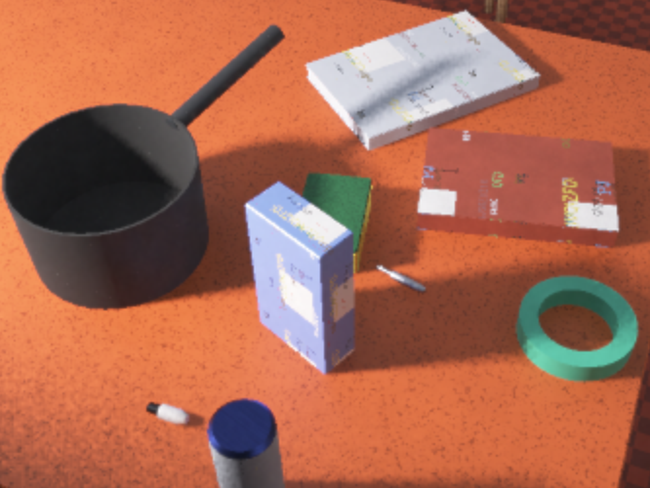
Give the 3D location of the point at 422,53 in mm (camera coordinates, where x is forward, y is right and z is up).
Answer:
(1192, 128, 250)

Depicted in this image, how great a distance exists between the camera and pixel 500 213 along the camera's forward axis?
0.98 meters

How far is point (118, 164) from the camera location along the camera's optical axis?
104.5cm

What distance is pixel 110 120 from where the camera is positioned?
39.31 inches

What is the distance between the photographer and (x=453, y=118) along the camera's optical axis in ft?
3.70

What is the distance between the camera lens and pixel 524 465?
31.66 inches

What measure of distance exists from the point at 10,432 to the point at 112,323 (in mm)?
148

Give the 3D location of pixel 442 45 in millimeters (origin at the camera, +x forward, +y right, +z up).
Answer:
(1202, 155, 263)

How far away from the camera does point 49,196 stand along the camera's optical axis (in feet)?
3.32

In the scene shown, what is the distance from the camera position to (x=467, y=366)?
878 millimetres

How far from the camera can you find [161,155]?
1.02 meters

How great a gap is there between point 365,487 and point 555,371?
21.5cm

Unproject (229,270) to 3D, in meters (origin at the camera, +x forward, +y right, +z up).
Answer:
(0.970, -0.103, -0.028)

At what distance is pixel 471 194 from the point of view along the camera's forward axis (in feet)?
3.29

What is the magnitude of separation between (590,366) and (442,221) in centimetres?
23.2

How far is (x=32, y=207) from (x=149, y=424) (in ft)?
0.97
